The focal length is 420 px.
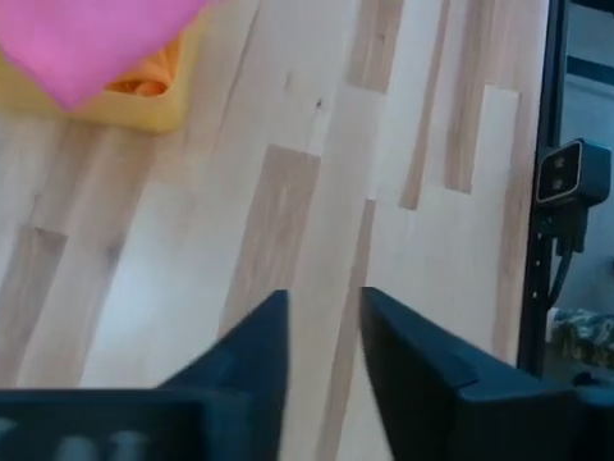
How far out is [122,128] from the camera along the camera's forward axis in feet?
1.100

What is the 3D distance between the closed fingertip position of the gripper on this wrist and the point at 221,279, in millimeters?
219

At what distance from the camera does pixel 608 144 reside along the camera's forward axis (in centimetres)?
134.7

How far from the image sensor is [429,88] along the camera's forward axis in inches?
14.97

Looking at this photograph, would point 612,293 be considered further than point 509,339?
Yes

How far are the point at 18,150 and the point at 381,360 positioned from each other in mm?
352

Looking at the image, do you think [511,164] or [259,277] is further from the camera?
[511,164]

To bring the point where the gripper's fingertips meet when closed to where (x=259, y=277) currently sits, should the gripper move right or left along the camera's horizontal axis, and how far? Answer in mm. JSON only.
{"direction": "left", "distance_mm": 42}

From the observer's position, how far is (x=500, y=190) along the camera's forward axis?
14.38 inches

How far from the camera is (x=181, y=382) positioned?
6.0 cm

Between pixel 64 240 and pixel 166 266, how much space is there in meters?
0.082

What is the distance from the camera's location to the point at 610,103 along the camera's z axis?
138.6 cm

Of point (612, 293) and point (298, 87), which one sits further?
point (612, 293)

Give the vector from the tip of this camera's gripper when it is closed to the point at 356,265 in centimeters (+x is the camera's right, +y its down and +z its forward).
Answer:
(3.5, 0.8, 22.3)

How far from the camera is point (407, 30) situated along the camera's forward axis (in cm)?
39.3

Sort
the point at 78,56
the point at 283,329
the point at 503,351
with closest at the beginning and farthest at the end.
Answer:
the point at 283,329 < the point at 78,56 < the point at 503,351

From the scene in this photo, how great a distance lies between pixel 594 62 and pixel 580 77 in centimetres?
8.5

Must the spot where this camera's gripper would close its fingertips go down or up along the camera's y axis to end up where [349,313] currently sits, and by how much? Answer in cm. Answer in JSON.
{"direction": "down", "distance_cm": 4.4}

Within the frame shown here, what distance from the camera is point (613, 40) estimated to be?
1453 mm

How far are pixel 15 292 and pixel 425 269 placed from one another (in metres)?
0.316

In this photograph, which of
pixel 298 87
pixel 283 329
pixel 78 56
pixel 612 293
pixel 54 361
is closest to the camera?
pixel 283 329

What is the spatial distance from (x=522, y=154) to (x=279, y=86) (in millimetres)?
223

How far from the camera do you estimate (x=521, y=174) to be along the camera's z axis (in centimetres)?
37.1

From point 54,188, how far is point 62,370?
0.140 meters

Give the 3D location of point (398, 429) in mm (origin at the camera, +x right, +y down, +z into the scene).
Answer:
(18, 39, 81)

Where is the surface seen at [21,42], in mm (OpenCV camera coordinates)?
(-157, -103, 217)

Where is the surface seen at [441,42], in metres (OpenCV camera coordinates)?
(0.125, -0.175, 0.394)
